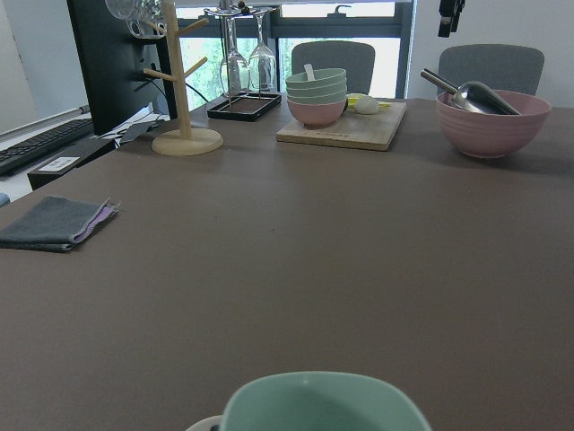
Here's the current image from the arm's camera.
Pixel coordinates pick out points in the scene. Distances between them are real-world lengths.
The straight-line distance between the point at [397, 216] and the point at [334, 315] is 228 millimetres.
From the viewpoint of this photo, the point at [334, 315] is 421 millimetres away.
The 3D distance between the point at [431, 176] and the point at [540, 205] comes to 169 millimetres.
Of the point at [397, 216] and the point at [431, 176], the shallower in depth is the point at [397, 216].
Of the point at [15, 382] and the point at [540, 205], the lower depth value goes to the point at [15, 382].
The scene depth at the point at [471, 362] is 365 millimetres.
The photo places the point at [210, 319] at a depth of 421 millimetres.
